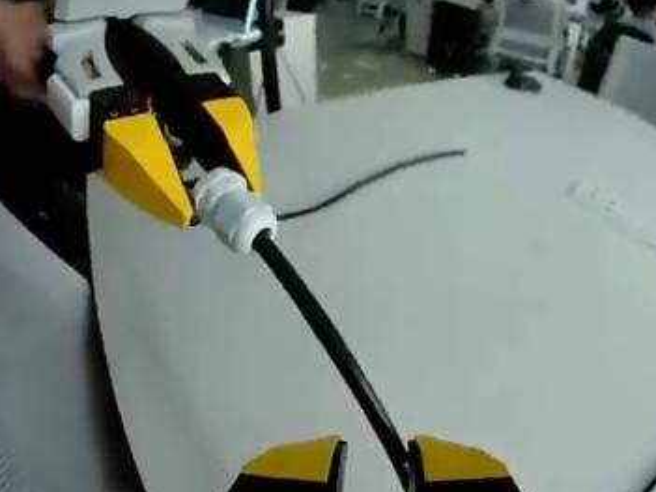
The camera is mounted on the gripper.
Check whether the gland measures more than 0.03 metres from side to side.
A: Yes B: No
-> B
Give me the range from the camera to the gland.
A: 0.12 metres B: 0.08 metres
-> A
